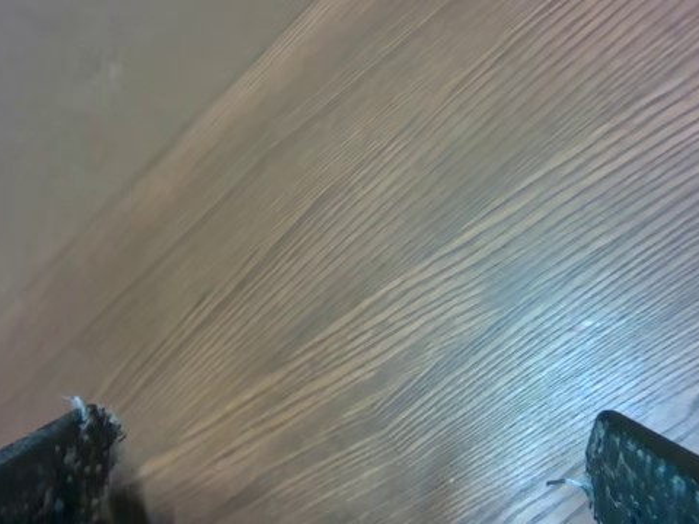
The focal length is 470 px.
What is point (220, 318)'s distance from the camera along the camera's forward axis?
1.490 feet

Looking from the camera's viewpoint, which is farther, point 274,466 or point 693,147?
point 274,466

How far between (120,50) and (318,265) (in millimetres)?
350

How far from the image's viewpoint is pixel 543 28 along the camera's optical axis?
36.5cm

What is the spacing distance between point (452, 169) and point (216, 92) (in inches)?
14.50

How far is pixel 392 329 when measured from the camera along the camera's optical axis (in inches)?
13.69

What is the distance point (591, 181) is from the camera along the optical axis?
0.998ft

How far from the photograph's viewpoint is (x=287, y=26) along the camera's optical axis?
0.566m

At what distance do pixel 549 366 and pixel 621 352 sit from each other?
4.0 centimetres

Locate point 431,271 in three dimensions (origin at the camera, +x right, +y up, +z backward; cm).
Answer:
(6.1, -0.7, -34.7)

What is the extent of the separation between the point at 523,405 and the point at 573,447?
0.113 ft

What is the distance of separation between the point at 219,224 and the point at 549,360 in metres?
0.356

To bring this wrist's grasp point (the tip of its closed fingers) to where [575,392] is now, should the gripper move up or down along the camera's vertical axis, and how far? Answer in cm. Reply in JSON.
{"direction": "down", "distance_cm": 4.1}

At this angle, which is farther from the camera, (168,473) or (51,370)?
(51,370)

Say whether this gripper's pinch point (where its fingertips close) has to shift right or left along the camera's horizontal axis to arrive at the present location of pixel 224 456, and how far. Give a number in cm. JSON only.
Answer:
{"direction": "left", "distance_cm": 10.5}

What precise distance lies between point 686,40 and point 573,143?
0.310ft

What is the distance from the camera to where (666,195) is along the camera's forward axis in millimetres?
277

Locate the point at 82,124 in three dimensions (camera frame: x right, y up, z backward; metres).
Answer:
(-0.321, 0.166, -0.572)

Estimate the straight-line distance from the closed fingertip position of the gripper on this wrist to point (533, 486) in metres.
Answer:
0.219

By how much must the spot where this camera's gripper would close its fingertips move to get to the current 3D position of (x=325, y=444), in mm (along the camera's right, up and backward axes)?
(-19, -99, -251)

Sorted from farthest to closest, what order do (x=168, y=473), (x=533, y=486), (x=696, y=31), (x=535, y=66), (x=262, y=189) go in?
(x=262, y=189) > (x=168, y=473) > (x=535, y=66) > (x=696, y=31) > (x=533, y=486)

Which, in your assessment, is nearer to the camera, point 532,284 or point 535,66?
point 532,284

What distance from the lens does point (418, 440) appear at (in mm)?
310

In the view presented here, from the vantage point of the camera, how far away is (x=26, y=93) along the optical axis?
52.6cm

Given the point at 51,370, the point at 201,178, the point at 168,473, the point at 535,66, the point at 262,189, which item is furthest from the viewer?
the point at 51,370

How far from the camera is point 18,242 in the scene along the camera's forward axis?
0.656 metres

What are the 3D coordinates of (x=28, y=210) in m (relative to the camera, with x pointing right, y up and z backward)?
(-0.423, 0.068, -0.627)
